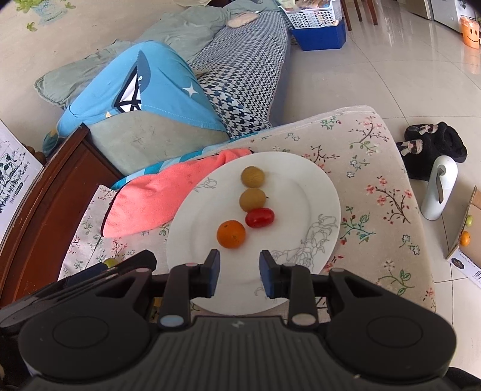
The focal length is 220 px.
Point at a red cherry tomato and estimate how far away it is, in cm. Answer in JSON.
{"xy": [259, 217], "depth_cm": 23.1}
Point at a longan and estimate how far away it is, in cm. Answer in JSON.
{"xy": [252, 199], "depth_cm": 24.4}
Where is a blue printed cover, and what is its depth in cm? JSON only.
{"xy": [162, 87], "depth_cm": 33.2}
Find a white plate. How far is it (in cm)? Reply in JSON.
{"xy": [313, 192], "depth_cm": 23.3}
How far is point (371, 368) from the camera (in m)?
0.034
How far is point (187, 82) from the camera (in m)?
0.343
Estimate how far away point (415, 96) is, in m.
0.664
